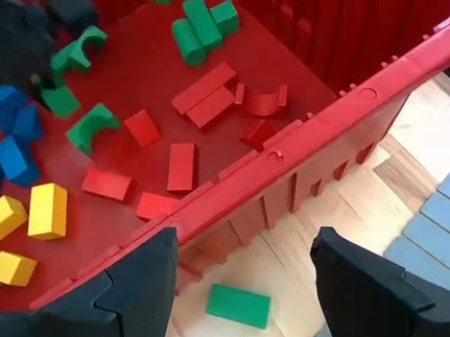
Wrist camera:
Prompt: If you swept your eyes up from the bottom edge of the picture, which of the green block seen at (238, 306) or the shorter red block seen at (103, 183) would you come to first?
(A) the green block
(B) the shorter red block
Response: (A)

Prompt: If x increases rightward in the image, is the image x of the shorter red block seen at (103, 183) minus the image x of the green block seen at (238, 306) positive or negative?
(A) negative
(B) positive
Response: (A)

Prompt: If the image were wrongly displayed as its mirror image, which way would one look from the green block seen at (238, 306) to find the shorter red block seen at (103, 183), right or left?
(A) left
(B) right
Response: (B)

